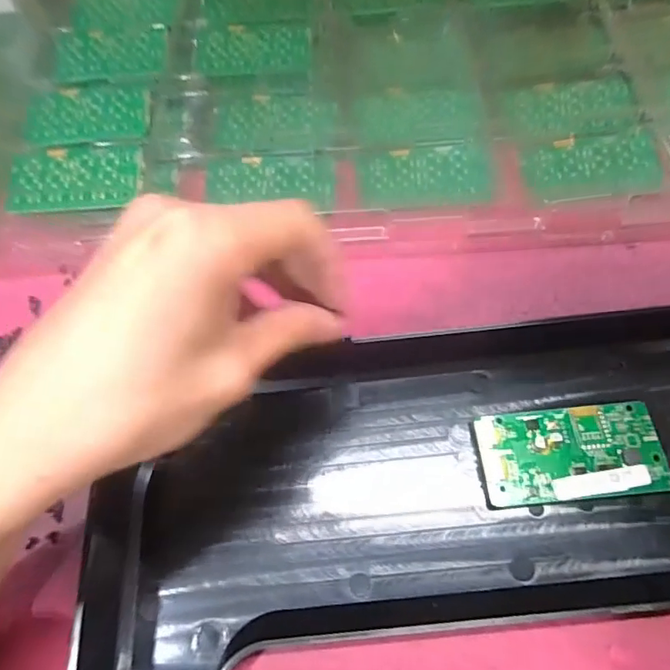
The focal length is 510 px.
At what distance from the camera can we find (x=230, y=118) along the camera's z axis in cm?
39.6

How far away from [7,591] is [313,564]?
160 mm

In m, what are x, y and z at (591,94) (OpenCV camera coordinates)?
(0.195, -0.183, 0.386)

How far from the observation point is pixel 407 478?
277 millimetres

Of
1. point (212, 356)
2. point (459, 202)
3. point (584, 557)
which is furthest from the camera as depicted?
point (459, 202)

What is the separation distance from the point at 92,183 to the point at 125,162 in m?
0.027

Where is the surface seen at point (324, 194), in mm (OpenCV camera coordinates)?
(-7, -99, 356)

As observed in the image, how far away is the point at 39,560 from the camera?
0.271 m

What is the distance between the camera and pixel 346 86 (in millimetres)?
401

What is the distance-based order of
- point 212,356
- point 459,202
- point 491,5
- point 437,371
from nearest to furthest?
1. point 212,356
2. point 437,371
3. point 459,202
4. point 491,5

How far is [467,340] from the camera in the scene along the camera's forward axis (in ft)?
0.994

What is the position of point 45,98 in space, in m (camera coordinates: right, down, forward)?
(-0.218, -0.178, 0.382)

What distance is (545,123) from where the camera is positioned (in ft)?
1.255

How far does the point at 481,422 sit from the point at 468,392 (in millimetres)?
24

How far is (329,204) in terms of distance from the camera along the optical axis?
35.4cm

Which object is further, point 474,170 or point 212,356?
point 474,170

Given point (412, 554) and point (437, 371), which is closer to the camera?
point (412, 554)

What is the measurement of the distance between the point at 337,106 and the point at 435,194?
111 millimetres

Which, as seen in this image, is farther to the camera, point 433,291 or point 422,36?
point 422,36

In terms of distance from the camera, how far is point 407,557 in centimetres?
25.8

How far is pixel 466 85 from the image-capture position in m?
0.397

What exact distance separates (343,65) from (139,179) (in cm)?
18.8

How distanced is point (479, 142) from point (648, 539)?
27.2 centimetres
